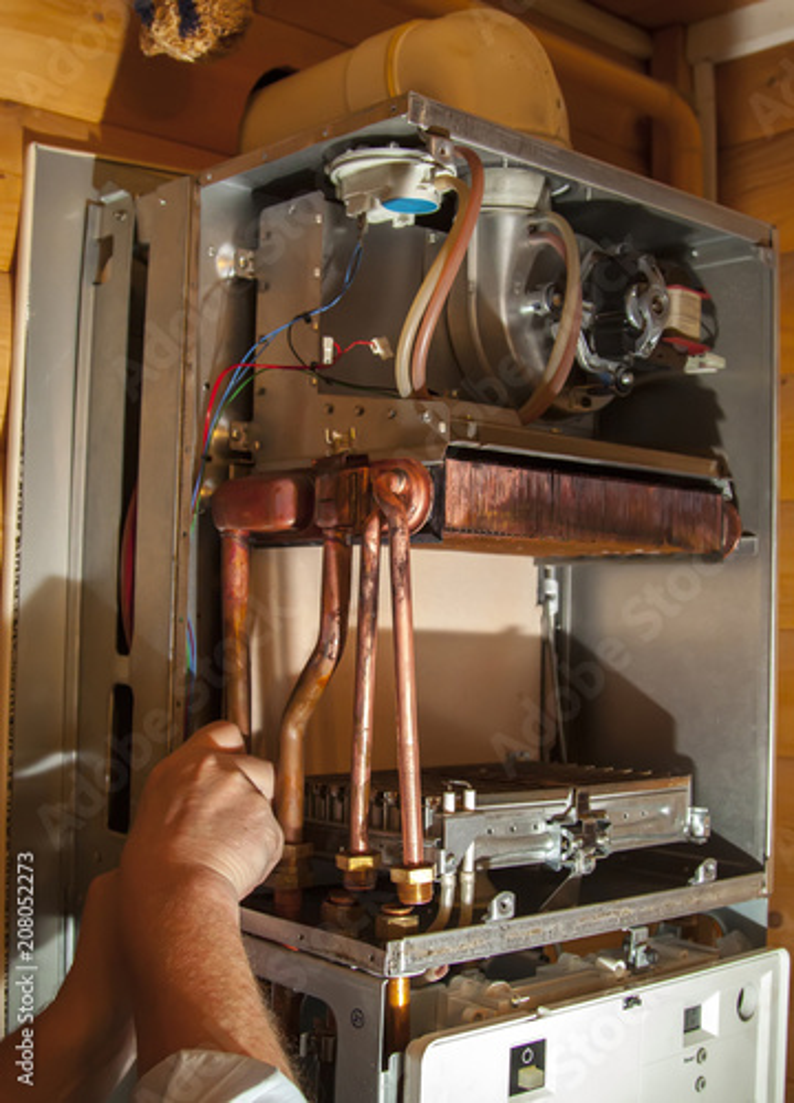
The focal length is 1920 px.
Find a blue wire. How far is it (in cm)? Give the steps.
Position in the image: (261, 347)
Endpoints: (190, 512), (360, 239)
Size in the image = sqrt((360 - 190)^2 + (512 - 239)^2) = 322 px
Real size: about 21.5 cm
Distance from the camera = focal length * real size / size in the image = 1920 * 21.5 / 322 = 128.2 cm
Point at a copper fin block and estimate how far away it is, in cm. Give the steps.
Position in the image: (581, 512)
Endpoints: (444, 501), (739, 526)
Size in the image = sqrt((739 - 444)^2 + (526 - 501)^2) = 296 px
Real size: about 19.3 cm
Distance from the camera = focal length * real size / size in the image = 1920 * 19.3 / 296 = 125.2 cm
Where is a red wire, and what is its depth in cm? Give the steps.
Position in the image: (261, 367)
Endpoints: (208, 407), (371, 343)
Size in the image = sqrt((371 - 208)^2 + (407 - 343)^2) = 175 px
Real size: about 11.6 cm
Distance from the camera = focal length * real size / size in the image = 1920 * 11.6 / 175 = 127.3 cm
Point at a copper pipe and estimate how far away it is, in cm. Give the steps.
Position in the image: (404, 667)
Endpoints: (391, 473), (413, 861)
Size in the image = sqrt((413 - 391)^2 + (861 - 473)^2) = 389 px
Real size: about 22.8 cm
Distance from the camera = focal length * real size / size in the image = 1920 * 22.8 / 389 = 112.5 cm
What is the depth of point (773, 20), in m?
1.638
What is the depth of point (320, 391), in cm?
124.5
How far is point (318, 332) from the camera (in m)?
1.248
